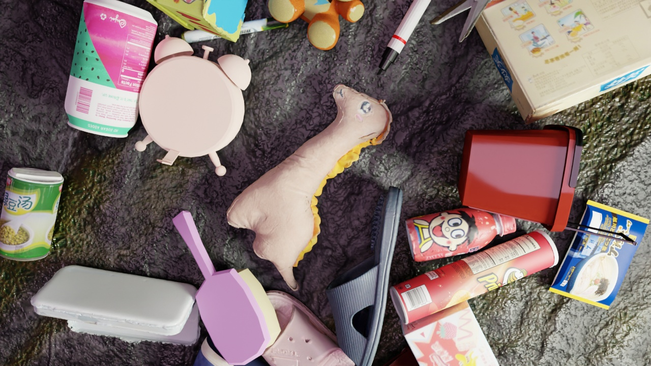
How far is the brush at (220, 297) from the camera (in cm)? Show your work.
Edge pixels: (185, 211), (258, 357)
Actual size parallel to the image plane ≈ 23.0 cm
Size in the image = √((258 − 185)² + (357 − 211)²) = 163 px
Focal length ≈ 470 px
Depth = focal length × actual size ÷ size in the image = 470 × 23.0 ÷ 163 = 66.3 cm
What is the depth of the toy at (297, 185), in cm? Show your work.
Edge pixels: (356, 90), (260, 258)
Actual size parallel to the image plane ≈ 26.3 cm
Size in the image = √((356 − 260)² + (258 − 90)²) = 193 px
Depth = focal length × actual size ÷ size in the image = 470 × 26.3 ÷ 193 = 64.0 cm
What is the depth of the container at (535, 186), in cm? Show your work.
Edge pixels: (459, 179), (577, 179)
Actual size parallel to the image plane ≈ 14.2 cm
Size in the image = 577 − 459 = 118 px
Depth = focal length × actual size ÷ size in the image = 470 × 14.2 ÷ 118 = 56.6 cm
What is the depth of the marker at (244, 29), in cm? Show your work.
Edge pixels: (183, 39), (286, 23)
Actual size parallel to the image plane ≈ 14.0 cm
Size in the image = √((286 − 183)² + (39 − 23)²) = 104 px
Depth = focal length × actual size ÷ size in the image = 470 × 14.0 ÷ 104 = 63.3 cm
